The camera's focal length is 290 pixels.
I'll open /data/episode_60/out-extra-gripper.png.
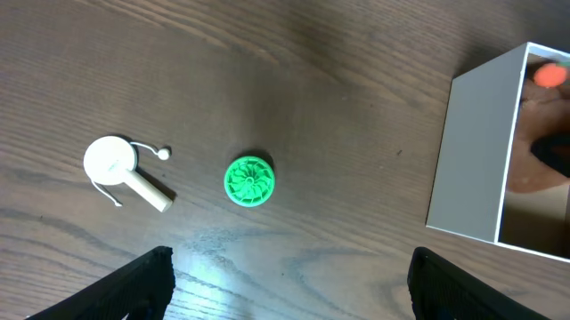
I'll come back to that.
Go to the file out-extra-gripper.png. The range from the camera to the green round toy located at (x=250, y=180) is 0.297 m.
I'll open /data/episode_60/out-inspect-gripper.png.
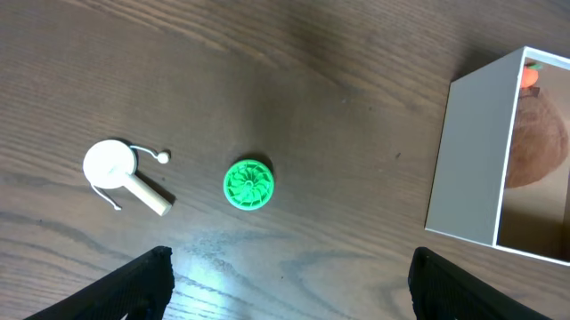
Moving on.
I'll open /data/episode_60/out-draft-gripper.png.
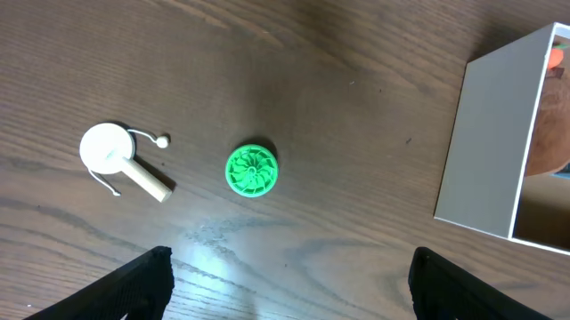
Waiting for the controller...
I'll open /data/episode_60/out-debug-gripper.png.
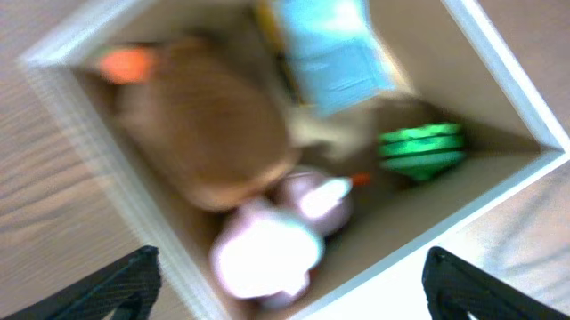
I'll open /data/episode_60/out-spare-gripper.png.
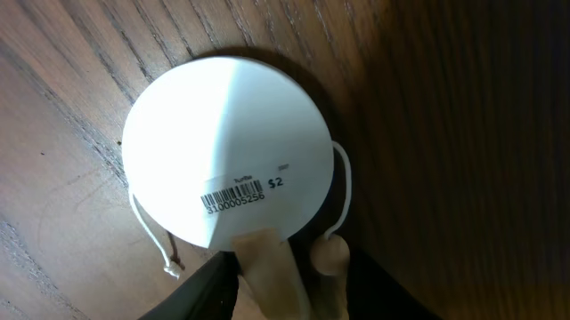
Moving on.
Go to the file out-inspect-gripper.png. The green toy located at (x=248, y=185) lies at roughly 0.297 m from the camera.
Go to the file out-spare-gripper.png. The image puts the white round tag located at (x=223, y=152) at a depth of 0.068 m.
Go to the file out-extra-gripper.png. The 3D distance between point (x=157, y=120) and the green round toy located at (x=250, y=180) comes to 0.124 m.
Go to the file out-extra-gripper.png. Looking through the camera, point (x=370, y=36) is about 0.350 m away.
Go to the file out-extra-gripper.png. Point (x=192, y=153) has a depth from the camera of 0.316 m.
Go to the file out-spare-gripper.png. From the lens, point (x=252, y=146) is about 0.067 m away.
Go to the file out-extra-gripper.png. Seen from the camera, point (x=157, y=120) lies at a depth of 0.314 m.
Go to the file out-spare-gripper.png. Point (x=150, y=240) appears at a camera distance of 0.092 m.
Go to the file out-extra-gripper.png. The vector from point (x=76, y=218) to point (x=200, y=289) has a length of 0.149 m.
